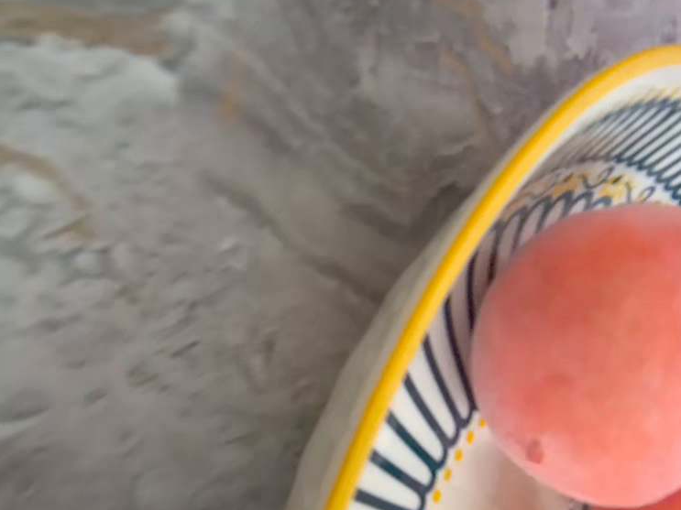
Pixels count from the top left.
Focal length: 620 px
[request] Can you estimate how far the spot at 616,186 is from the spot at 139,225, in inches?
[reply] 4.1 in.
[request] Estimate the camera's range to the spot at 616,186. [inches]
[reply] 5.7 in.
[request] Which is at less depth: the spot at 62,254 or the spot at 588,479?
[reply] The spot at 62,254.
